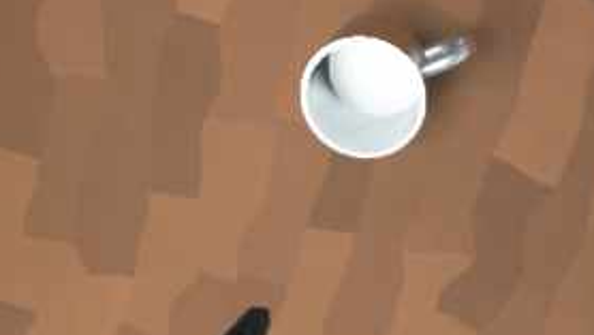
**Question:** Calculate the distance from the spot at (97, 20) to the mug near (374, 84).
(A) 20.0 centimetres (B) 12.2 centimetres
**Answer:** (A)

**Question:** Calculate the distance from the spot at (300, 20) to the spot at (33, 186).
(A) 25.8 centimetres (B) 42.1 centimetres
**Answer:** (A)

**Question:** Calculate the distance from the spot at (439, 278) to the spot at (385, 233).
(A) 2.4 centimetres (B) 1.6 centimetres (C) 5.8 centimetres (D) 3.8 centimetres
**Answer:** (C)

